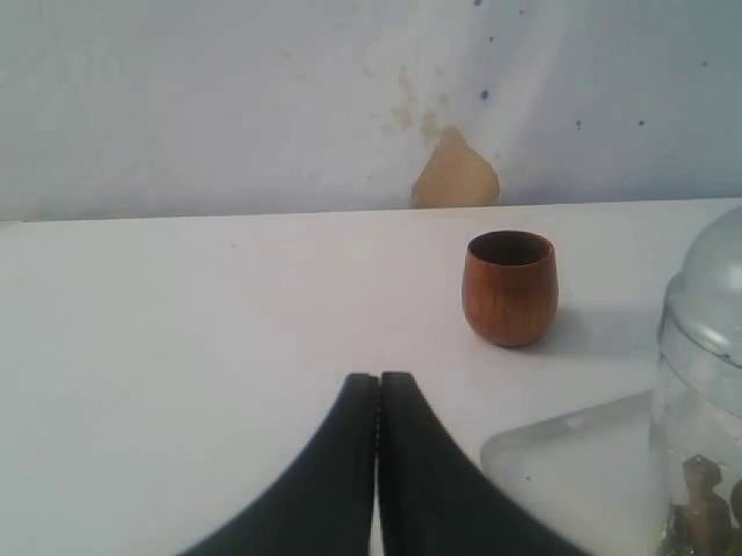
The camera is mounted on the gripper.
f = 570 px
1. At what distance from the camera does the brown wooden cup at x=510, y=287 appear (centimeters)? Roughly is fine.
41
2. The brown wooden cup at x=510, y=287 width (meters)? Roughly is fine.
0.07
